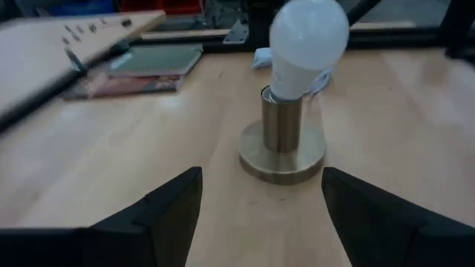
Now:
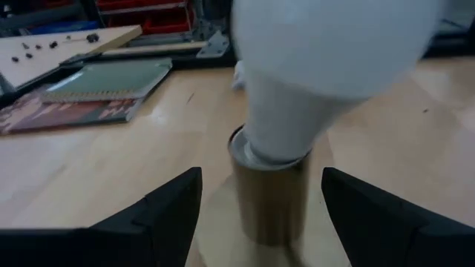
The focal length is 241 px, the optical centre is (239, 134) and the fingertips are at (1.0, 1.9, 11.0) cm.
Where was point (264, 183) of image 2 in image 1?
[278, 112]
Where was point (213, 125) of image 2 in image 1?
[239, 95]
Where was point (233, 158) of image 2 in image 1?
[263, 100]
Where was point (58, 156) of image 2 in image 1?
[134, 112]
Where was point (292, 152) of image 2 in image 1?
[292, 99]
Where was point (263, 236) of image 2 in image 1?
[275, 147]
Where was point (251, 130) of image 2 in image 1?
[274, 85]
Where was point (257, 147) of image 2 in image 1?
[275, 95]
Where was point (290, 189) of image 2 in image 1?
[290, 119]
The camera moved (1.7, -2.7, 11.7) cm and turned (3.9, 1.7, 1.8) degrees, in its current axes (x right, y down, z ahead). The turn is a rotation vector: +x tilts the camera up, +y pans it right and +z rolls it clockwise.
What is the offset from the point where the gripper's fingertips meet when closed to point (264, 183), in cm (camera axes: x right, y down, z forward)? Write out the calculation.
In image 1: (278, 112)
Lens distortion: small
With the camera's turn undone = (278, 112) rotated by (-3.9, -1.7, -1.8) degrees = (270, 127)
Parallax in y = 127 - 183 = -56 px
Pixels from centre = 127 - 134 = -7 px
Depth = (focal length * move down - pixels from centre * move ahead) / parallax = (241 * (-2.7) - (-7) * 11.7) / (-56) = (-650.7 - (-81.9)) / (-56) = -568.8 / (-56) = 10.2 cm
Right of the camera = (x - centre x) * depth / focal length = (264 - 239) * 10.2 / 241 = 1.1 cm
Down from the camera = (y - centre y) * depth / focal length = (183 - 134) * 10.2 / 241 = 2.1 cm
Offset = (right, down, depth) - fingertips = (1.1, 2.1, 10.2) - (1.0, 1.9, 11.0) = (0.1, 0.2, -0.8) cm
If I closed now, would that point be between the fingertips? yes
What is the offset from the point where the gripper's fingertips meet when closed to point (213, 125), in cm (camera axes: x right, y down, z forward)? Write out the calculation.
In image 1: (239, 95)
Lens distortion: small
With the camera's turn undone = (239, 95) rotated by (-3.9, -1.7, -1.8) degrees = (231, 112)
Parallax in x = 231 - 213 = 18 px
Pixels from centre = 231 - 239 = -8 px
Depth = (focal length * move right - pixels from centre * move ahead) / parallax = (241 * 1.7 - (-8) * 11.7) / 18 = (409.7 - (-93.6)) / 18 = 503.3 / 18 = 28.0 cm
Right of the camera = (x - centre x) * depth / focal length = (213 - 239) * 28.0 / 241 = -3.0 cm
Down from the camera = (y - centre y) * depth / focal length = (125 - 134) * 28.0 / 241 = -1.0 cm
Offset = (right, down, depth) - fingertips = (-3.0, -1.0, 28.0) - (1.0, 1.9, 11.0) = (-4.0, -2.9, 17.0) cm
If I closed now, would that point be between the fingertips? no
